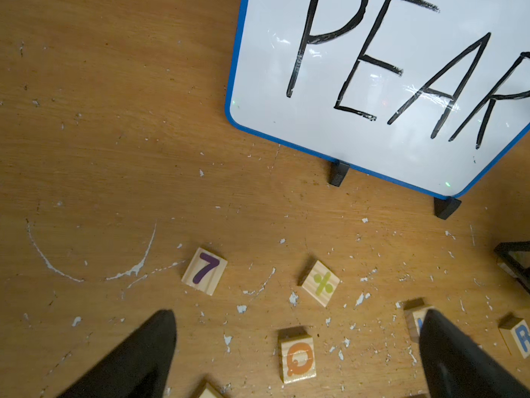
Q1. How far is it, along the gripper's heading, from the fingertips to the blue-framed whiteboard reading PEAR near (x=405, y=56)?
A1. Around 182 mm.

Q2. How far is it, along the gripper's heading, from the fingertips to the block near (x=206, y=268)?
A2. Around 104 mm.

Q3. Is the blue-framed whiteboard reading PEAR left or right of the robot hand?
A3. Right.

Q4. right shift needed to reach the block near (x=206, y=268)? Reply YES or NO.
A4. NO.

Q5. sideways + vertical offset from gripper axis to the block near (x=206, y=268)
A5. Left 72 mm, down 81 mm.

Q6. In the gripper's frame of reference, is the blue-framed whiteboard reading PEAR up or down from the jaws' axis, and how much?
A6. Up 75 mm.

